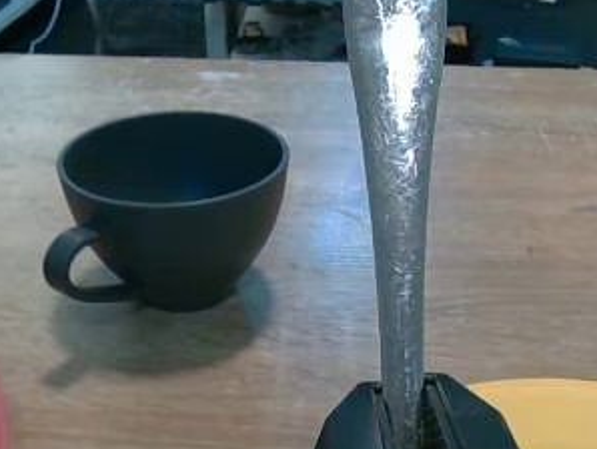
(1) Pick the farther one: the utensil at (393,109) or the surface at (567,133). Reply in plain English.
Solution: Comparing the utensil at (393,109) with the surface at (567,133), the object at greater depth is the surface at (567,133).
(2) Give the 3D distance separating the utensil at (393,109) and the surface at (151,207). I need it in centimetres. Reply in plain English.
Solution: Going straight from the utensil at (393,109) to the surface at (151,207) covers 17.8 centimetres.
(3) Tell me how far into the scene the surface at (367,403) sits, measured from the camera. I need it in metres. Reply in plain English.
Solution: Relative to the camera, the surface at (367,403) sits at a depth of 0.095 metres.
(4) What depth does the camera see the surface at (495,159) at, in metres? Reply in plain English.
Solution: The z-distance from the camera to the surface at (495,159) is 0.510 metres.
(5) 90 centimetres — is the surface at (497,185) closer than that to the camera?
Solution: Yep.
